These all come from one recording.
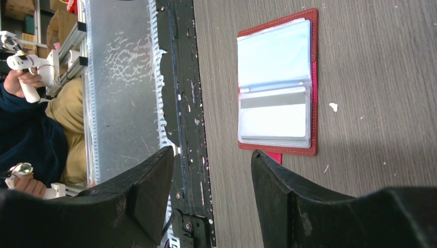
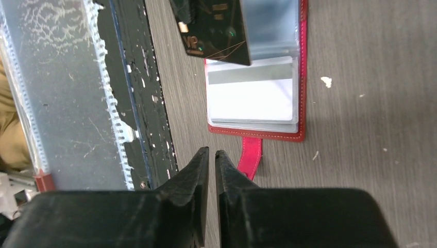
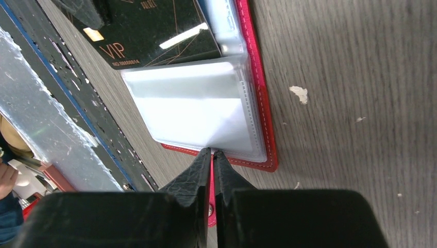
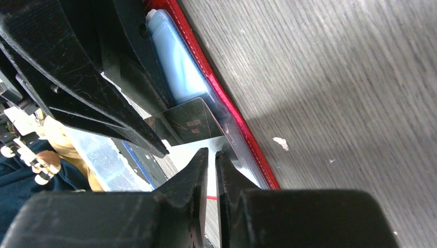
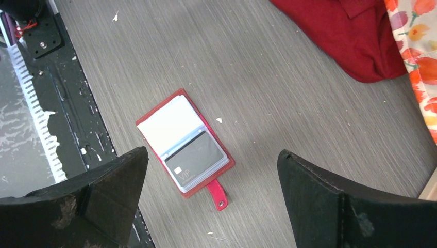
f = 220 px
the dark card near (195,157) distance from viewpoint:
36.2 cm
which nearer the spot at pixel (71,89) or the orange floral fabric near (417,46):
the orange floral fabric near (417,46)
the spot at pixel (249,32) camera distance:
38.2 cm
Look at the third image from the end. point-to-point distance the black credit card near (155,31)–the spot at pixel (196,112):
4.8 cm
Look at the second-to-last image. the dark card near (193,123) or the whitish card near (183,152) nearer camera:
the dark card
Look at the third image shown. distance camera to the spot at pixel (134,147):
24.2 cm
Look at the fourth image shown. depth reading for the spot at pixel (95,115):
14.0 cm
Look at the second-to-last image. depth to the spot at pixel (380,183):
9.9 cm
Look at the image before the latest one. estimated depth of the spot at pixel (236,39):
11.1 cm
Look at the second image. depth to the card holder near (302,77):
18.8 cm
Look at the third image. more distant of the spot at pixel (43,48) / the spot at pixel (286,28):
the spot at pixel (43,48)
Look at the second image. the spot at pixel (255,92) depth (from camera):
20.5 cm
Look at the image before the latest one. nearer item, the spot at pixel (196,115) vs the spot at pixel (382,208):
the spot at pixel (382,208)
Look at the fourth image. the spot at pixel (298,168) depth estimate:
12.7 cm
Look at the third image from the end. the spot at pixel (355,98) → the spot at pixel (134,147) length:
21.3 cm
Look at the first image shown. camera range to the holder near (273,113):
26.0 cm
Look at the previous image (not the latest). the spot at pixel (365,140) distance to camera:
9.4 cm
